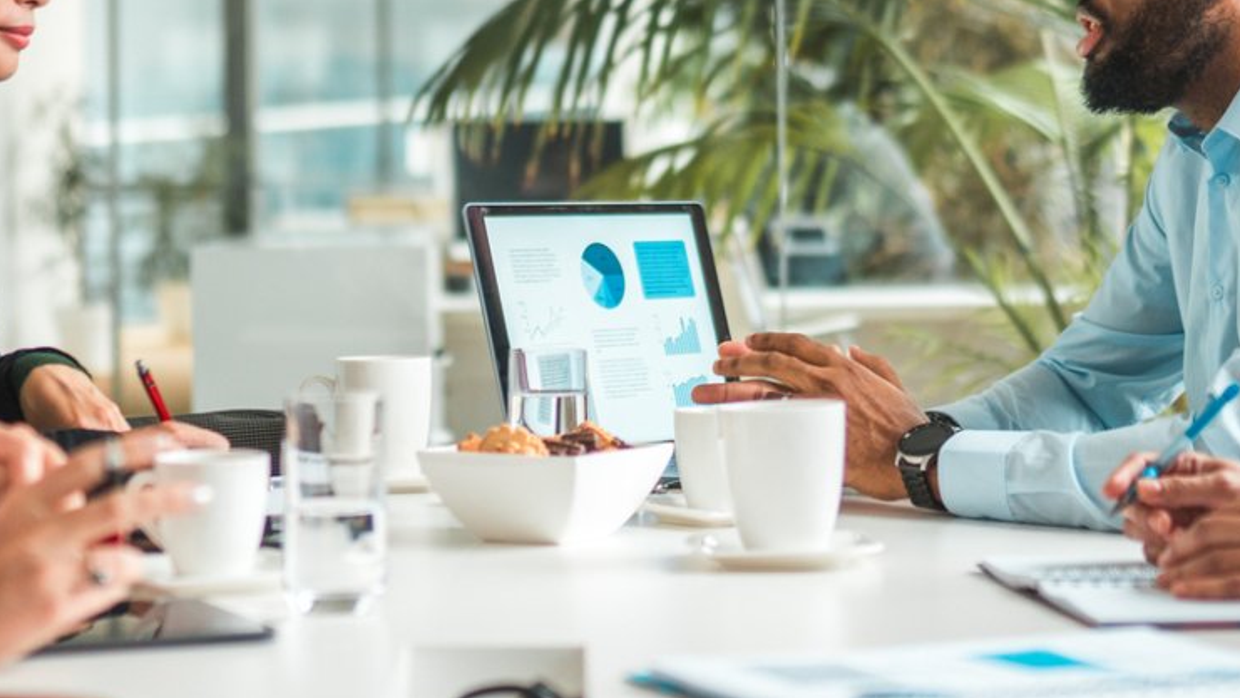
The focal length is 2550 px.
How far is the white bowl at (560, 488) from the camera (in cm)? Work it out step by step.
Opposite edges: (419, 461), (672, 455)
Actual size ≈ 18.8 cm
Size in the image = √((672 − 419)² + (461 − 455)²) = 253 px
Distance = focal length × actual size ÷ size in the image = 2550 × 18.8 ÷ 253 = 189.5 cm
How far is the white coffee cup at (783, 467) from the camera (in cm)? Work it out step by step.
Opposite edges: (784, 398), (784, 554)
Actual size ≈ 10.7 cm
Size in the image = 554 − 398 = 156 px
Distance = focal length × actual size ÷ size in the image = 2550 × 10.7 ÷ 156 = 174.9 cm
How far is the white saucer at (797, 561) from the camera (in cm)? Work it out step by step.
Opposite edges: (688, 551), (876, 555)
Actual size ≈ 13.2 cm
Size in the image = √((876 − 688)² + (555 − 551)²) = 188 px
Distance = focal length × actual size ÷ size in the image = 2550 × 13.2 ÷ 188 = 179.0 cm
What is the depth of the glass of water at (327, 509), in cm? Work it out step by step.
Opposite edges: (332, 380), (330, 609)
Actual size ≈ 14.2 cm
Size in the image = √((332 − 330)² + (609 − 380)²) = 229 px
Distance = focal length × actual size ÷ size in the image = 2550 × 14.2 ÷ 229 = 158.1 cm
